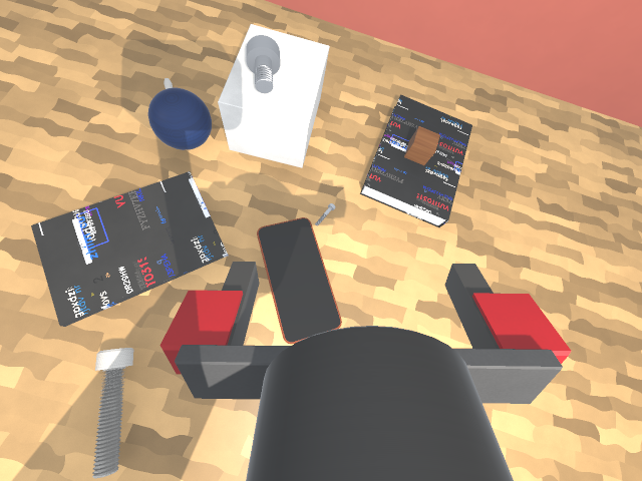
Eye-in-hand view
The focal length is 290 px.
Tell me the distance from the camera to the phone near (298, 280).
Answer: The phone near (298, 280) has a depth from the camera of 14.1 inches.
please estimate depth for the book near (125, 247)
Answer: The distance from the camera to the book near (125, 247) comes out to 13.4 inches.
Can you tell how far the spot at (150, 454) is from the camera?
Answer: Relative to the camera, the spot at (150, 454) sits at a depth of 11.4 inches.
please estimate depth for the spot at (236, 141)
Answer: The range from the camera to the spot at (236, 141) is 15.4 inches.
